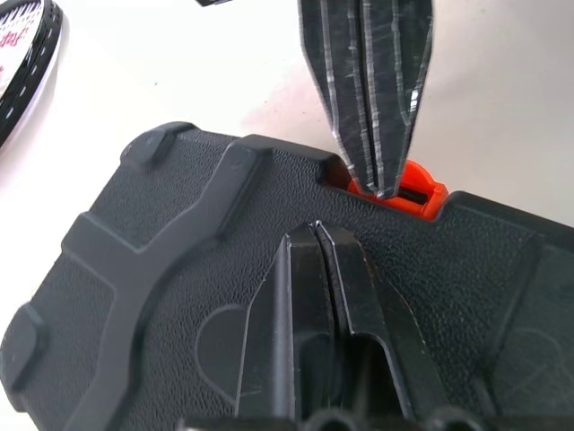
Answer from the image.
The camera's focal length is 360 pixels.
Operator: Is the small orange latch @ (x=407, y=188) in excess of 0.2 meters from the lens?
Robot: No
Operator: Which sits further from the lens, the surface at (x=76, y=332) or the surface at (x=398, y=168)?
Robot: The surface at (x=76, y=332)
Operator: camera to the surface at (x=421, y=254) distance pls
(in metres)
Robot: Approx. 0.092 meters
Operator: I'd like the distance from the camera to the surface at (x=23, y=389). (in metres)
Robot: Approx. 0.121 meters
